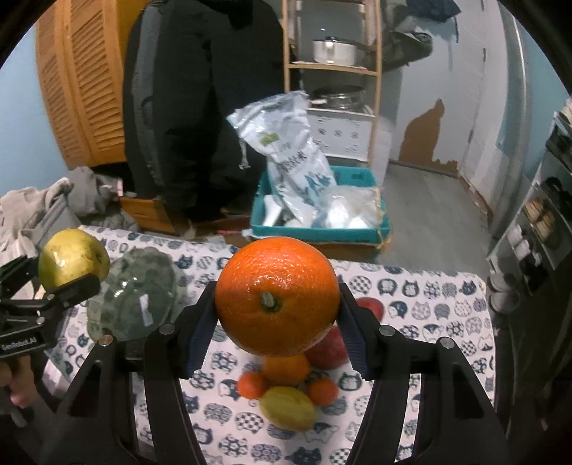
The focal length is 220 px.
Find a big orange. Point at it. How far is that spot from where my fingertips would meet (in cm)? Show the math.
Where the fingertips would meet: pixel (278, 292), depth ≈ 12.9 cm
Big orange: pixel (277, 293), depth ≈ 8.8 cm
Forward = object depth - fingertip depth = 8.8 - 12.9 = -4.1 cm
Right of the fingertips ≈ -0.1 cm
Down from the fingertips ≈ -1.1 cm
Total distance = √(forward² + right² + down²) = √((-4.1)² + (-0.1)² + (-1.1)²) = 4.2 cm
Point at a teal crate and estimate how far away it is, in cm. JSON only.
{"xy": [346, 175], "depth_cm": 67.6}
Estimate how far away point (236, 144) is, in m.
0.565
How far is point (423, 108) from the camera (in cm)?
106.8
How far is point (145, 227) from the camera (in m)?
0.982
